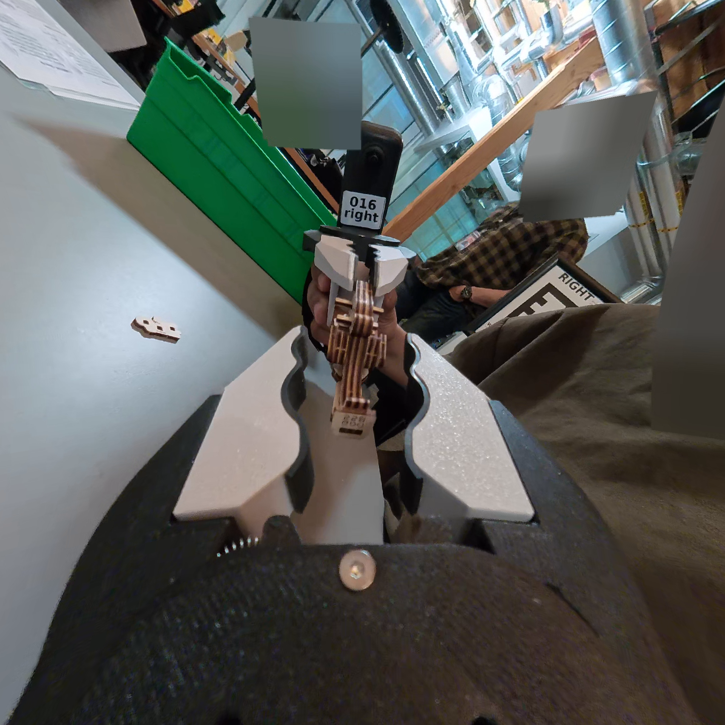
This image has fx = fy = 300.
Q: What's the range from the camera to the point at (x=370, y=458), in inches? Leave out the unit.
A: 12.5
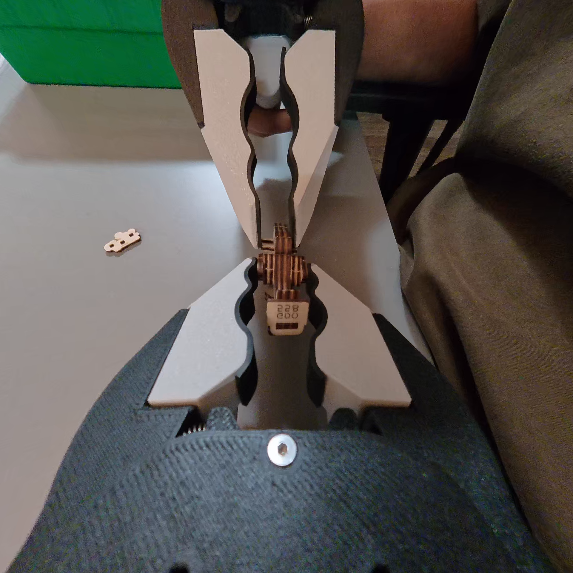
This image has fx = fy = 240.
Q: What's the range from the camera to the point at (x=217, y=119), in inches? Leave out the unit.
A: 4.6
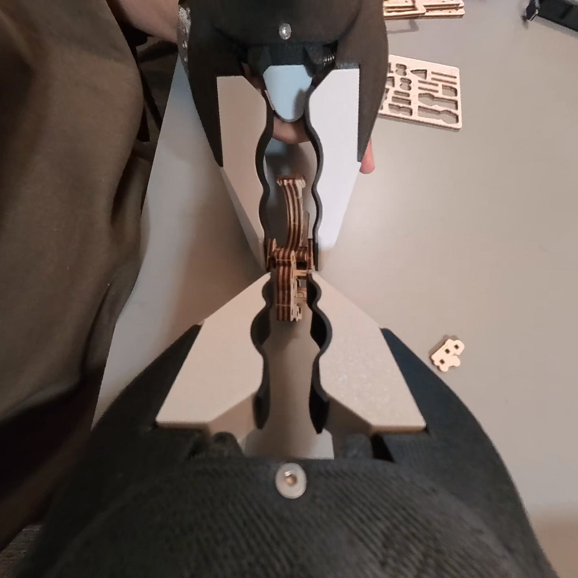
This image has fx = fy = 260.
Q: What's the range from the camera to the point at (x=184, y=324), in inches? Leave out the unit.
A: 7.2
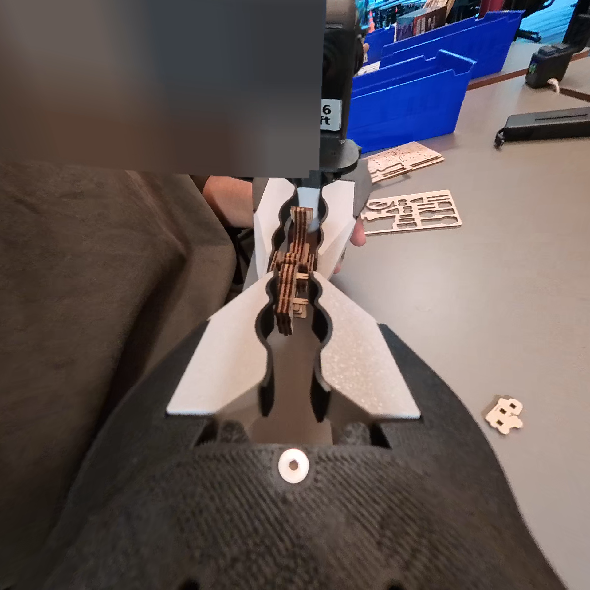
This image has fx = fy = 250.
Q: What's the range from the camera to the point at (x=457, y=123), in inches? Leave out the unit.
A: 20.0
